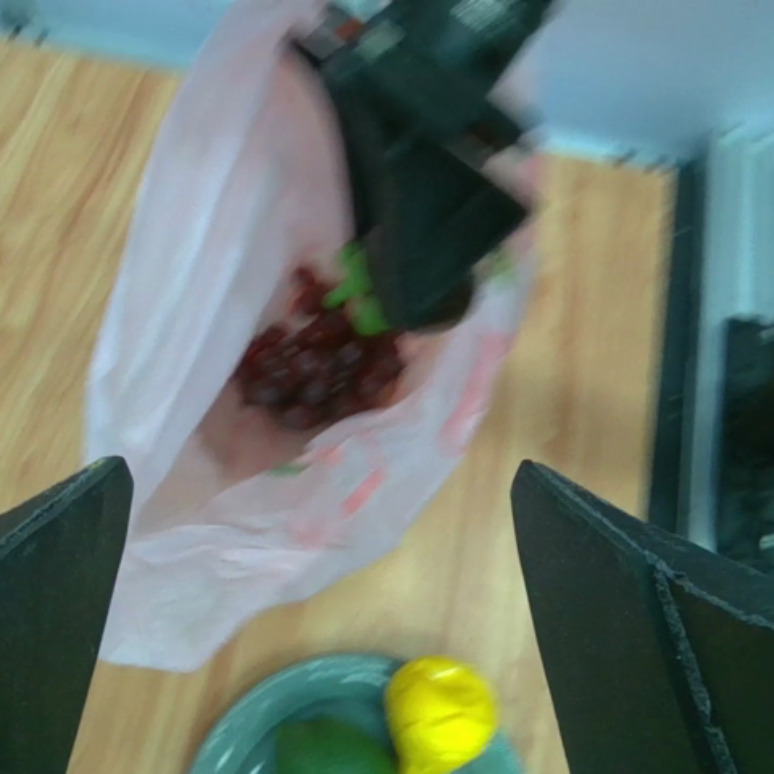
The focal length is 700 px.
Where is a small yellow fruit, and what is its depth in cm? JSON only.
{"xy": [441, 702], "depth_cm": 38.4}
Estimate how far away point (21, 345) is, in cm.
55.2
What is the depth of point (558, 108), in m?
0.686
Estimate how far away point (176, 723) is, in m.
0.448
